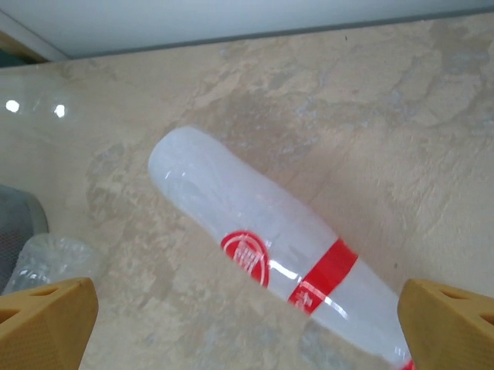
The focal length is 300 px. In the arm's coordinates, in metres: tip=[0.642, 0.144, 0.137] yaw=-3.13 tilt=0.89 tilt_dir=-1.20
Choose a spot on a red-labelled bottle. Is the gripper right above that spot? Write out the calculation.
Red-labelled bottle: pixel (270, 247)
Spot straight below the gripper: (304, 293)
Gap right in the picture ≈ -0.015 m
Gap up in the picture ≈ 0.023 m
Picture right, in the arm's axes = (cos(yaw), sin(yaw)) = (cos(-3.13), sin(-3.13)) = (-1.000, -0.012)
Picture up, in the arm's axes = (-sin(yaw), cos(yaw)) = (0.012, -1.000)
Move = gap right × picture right + gap up × picture up = -0.015 × (-1.000, -0.012) + 0.023 × (0.012, -1.000) = (0.015, -0.023) m
Target = tip + move = (0.642, 0.144) + (0.015, -0.023) = (0.657, 0.121) m
Distance to move = √(0.015² + (-0.023)²) = 0.027 m
Lined up (within 0.02 m)? 0.027 ≥ 0.02, so no
